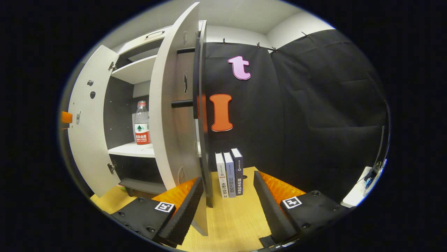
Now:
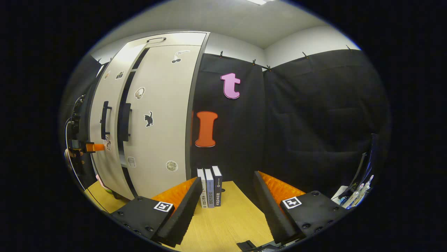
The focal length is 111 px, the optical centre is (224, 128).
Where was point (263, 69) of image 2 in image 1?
[269, 51]
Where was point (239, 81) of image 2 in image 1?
[247, 63]
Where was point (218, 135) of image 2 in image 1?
[234, 117]
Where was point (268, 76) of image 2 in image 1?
[275, 56]
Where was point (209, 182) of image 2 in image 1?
[229, 165]
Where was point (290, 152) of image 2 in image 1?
[311, 131]
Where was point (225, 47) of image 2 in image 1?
[226, 35]
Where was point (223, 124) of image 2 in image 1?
[238, 106]
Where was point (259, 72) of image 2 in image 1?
[266, 53]
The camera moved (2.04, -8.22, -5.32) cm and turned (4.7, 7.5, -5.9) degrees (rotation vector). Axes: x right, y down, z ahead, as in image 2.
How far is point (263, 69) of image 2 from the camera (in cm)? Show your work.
Same point in image 1: (269, 51)
Lens distortion: too large to triangulate
Depth by eye ≈ 111.2 cm
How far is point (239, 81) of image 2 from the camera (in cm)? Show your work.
Same point in image 1: (247, 63)
Lens distortion: too large to triangulate
Depth by eye ≈ 97.7 cm
